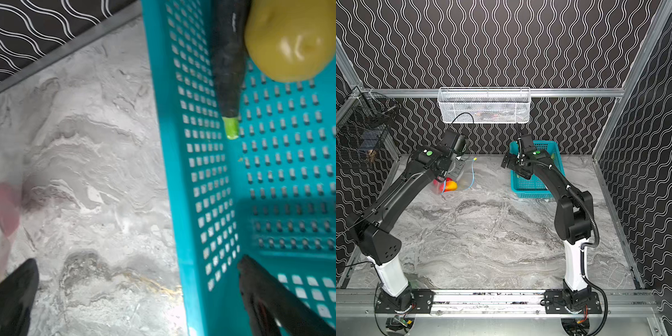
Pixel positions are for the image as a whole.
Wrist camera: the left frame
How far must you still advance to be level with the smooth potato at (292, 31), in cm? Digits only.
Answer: 11.2
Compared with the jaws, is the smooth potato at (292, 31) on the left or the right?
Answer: right
